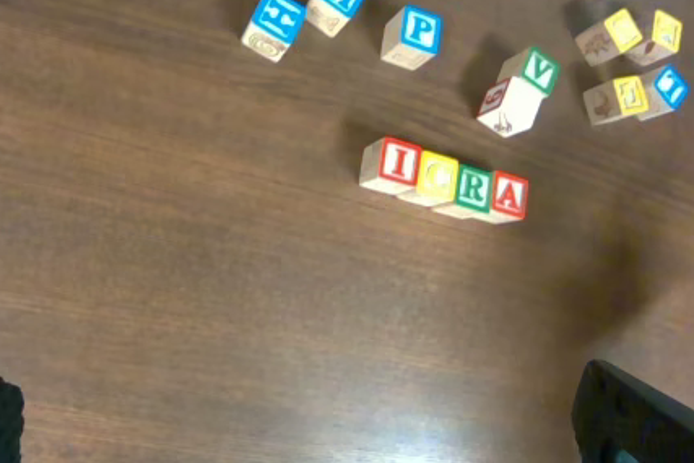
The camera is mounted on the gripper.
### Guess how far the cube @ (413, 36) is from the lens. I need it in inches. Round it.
About 15 in.

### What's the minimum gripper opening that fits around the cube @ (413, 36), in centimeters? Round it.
About 4 cm.

